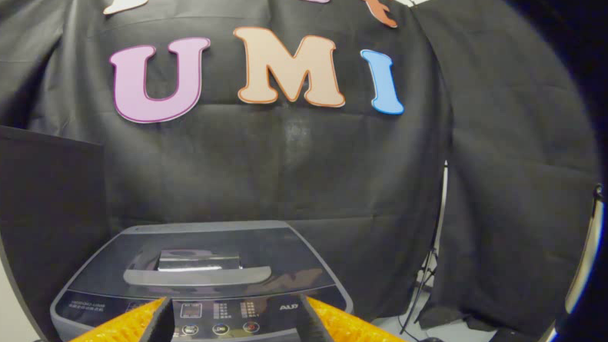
What depth would a depth sensor at the camera report for the grey top-loading washing machine at pixel (204, 287)?
Answer:
0.267 meters
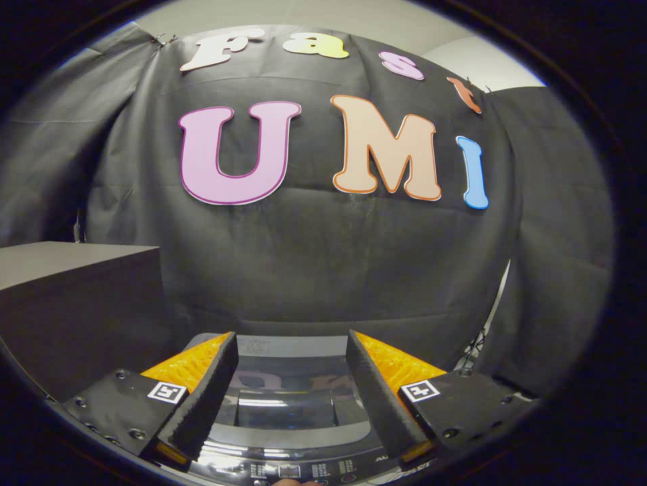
What depth would a depth sensor at the camera report for the surface at (286, 192)?
Answer:
0.495 meters
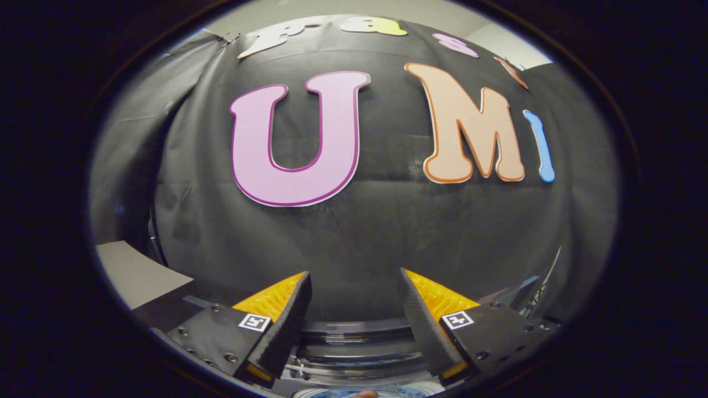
What depth would a depth sensor at the camera report for the booth wall at pixel (354, 244)?
Answer:
0.324 meters
